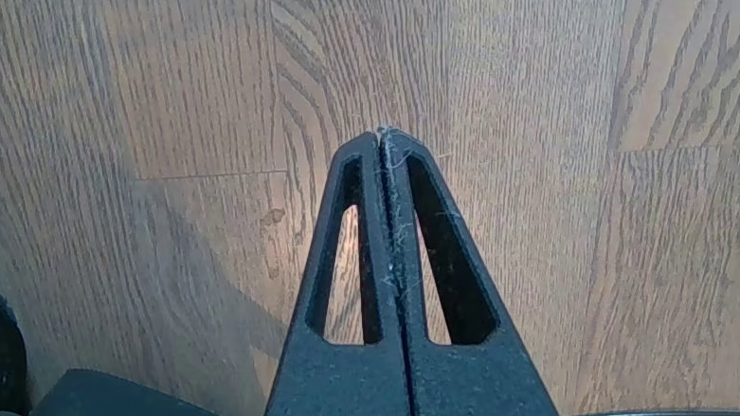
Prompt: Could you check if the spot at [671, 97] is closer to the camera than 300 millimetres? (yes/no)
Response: no

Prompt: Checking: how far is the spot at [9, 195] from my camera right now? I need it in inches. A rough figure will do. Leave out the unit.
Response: 19

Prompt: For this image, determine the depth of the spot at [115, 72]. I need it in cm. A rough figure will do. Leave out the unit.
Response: 43

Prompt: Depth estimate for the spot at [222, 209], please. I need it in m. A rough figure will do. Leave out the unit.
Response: 0.49

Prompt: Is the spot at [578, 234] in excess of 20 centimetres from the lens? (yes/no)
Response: yes

